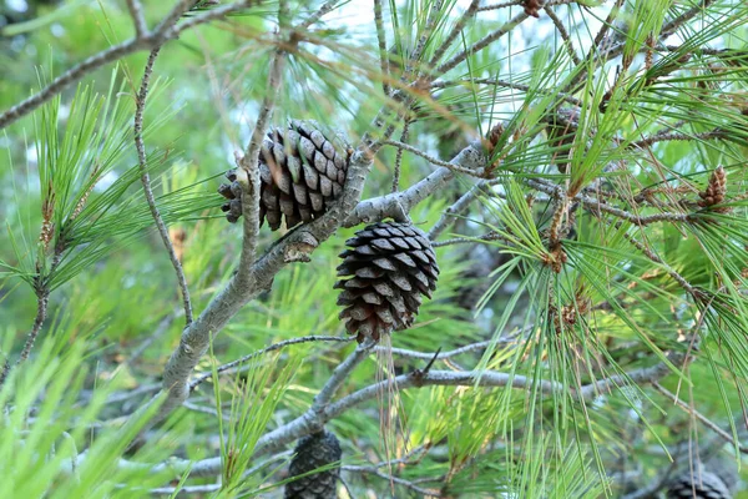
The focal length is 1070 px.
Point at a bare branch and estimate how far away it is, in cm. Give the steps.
Location: (148, 191)
Endpoints: (151, 51), (188, 323)
Apparent size = √((188 − 151)² + (323 − 51)²) = 275 px
Physical size ≈ 15.3 cm
Distance = focal length × physical size / apparent size = 1070 × 15.3 / 275 = 59.5 cm
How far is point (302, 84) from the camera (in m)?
0.514
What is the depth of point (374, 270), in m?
0.644
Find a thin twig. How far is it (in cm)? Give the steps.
Location: (419, 382)
Endpoints: (153, 468), (673, 359)
Apparent size = √((673 − 153)² + (468 − 359)²) = 531 px
Physical size ≈ 38.4 cm
Distance = focal length × physical size / apparent size = 1070 × 38.4 / 531 = 77.4 cm
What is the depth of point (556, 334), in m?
0.626
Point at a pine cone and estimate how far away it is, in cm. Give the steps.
Location: (294, 175)
Endpoints: (232, 222), (343, 139)
Apparent size = √((343 − 232)² + (222 − 139)²) = 139 px
Physical size ≈ 8.1 cm
Distance = focal length × physical size / apparent size = 1070 × 8.1 / 139 = 62.4 cm
